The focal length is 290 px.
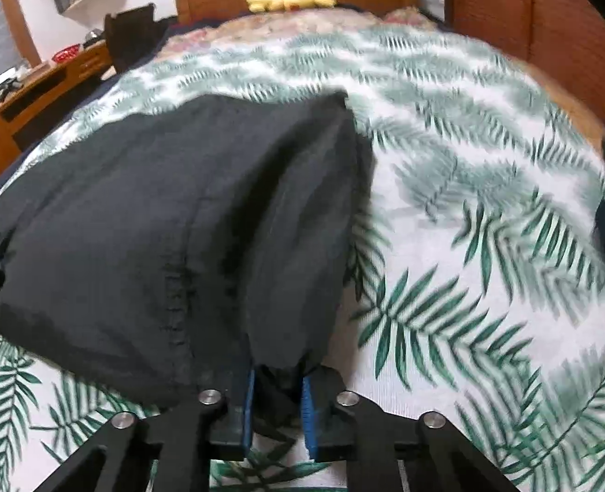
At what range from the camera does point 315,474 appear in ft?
0.32

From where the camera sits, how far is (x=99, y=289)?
0.13 metres

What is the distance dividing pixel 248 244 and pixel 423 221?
122mm

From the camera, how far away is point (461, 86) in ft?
1.16

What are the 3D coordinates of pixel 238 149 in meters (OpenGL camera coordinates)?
(-0.045, 0.071, -0.197)

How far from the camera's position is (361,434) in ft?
0.20

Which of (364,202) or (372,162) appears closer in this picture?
(364,202)

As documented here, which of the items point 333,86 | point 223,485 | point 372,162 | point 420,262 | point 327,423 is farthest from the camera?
point 333,86

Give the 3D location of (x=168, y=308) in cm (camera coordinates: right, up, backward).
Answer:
(-6.5, -3.0, -12.7)

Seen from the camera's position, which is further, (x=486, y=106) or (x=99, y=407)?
(x=486, y=106)

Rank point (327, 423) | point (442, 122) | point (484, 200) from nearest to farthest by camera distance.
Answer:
point (327, 423) < point (484, 200) < point (442, 122)

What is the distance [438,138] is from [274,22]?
4.239 ft

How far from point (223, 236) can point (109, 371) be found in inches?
3.87

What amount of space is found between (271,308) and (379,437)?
73mm

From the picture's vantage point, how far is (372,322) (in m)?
0.14

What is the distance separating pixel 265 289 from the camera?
12.9 centimetres

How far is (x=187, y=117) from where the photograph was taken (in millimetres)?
267

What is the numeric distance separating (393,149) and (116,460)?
0.29 m

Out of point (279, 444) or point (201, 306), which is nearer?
point (279, 444)

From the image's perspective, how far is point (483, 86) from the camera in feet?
1.11

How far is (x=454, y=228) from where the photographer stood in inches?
7.19

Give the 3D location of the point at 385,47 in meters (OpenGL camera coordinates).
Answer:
(0.202, 0.460, -0.526)

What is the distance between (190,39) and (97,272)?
1552mm
